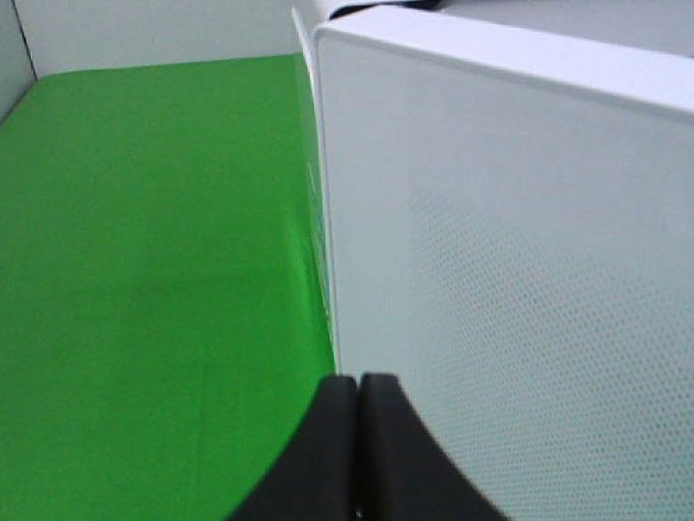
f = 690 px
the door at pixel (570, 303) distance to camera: 7.2 inches
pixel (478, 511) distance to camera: 3.0 inches
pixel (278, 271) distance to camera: 20.9 inches
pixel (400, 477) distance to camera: 3.3 inches
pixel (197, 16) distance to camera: 35.8 inches
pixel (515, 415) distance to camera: 8.7 inches
